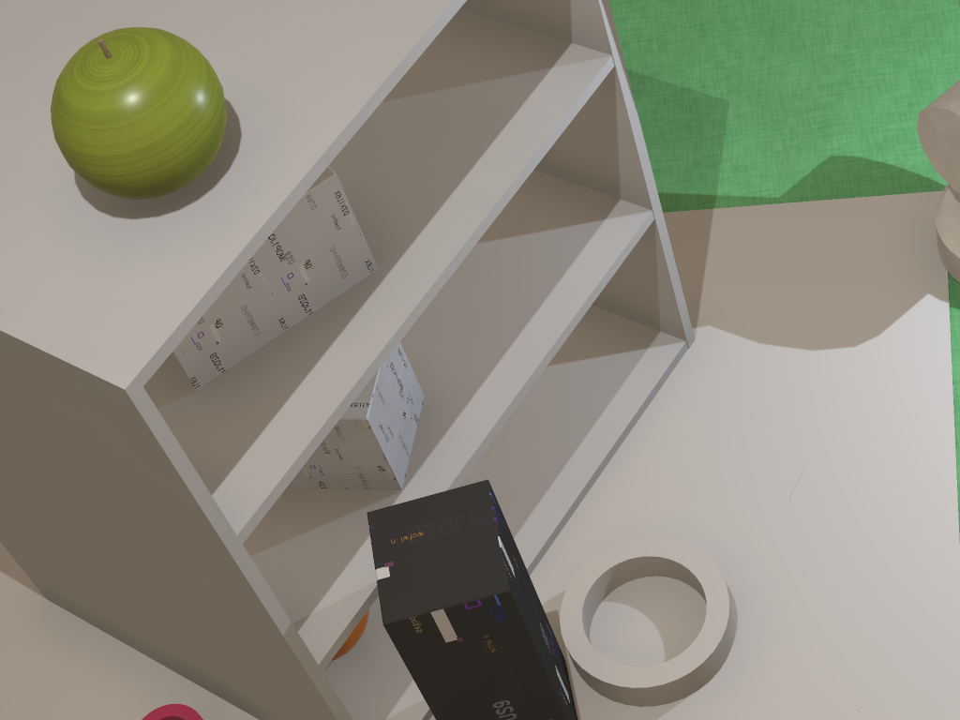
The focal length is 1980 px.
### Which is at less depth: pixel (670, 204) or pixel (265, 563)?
pixel (265, 563)

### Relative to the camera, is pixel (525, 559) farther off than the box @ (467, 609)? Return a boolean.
True

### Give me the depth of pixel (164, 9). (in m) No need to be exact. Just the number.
1.02

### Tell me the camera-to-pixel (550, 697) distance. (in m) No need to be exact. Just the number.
1.10

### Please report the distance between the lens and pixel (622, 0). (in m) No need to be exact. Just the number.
1.55

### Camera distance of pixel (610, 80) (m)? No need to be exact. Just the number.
1.14

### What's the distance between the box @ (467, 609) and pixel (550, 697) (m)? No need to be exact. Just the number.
0.11

